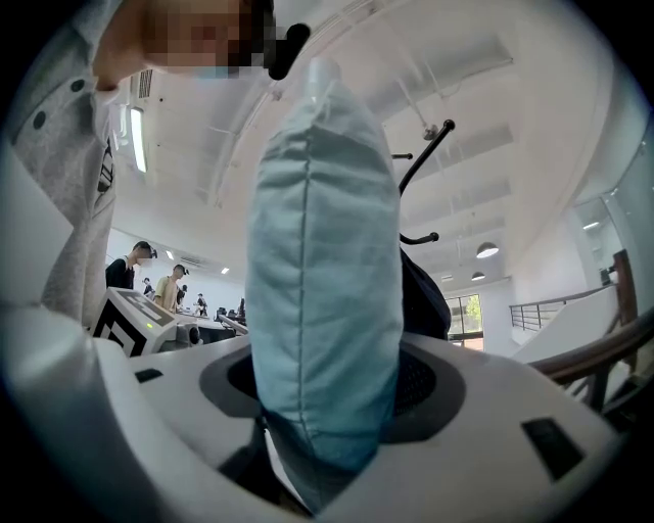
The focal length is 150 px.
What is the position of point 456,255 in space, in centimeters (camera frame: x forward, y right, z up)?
(448.7, 448.1, 7.7)

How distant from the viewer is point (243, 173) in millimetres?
2699

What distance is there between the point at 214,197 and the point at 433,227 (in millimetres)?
5810

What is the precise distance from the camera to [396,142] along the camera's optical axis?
2.213m

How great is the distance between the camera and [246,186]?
3.028 meters

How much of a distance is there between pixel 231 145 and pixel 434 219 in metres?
4.831

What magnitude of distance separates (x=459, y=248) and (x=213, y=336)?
6214mm

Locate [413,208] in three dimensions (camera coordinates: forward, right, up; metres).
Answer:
(3.488, 2.139, 1.235)

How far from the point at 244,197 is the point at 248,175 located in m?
0.689

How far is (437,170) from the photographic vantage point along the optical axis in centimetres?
249.9

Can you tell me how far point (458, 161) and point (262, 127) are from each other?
3.652m

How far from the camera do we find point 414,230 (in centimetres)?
409.4

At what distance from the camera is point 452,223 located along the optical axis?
3514 millimetres

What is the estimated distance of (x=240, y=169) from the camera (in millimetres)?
2596

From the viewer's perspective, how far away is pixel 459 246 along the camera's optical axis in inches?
162.35

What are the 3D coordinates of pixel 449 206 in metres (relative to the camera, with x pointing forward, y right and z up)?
(3.165, 3.017, 1.279)

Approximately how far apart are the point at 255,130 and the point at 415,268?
3.025 meters

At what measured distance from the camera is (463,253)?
4.275 metres
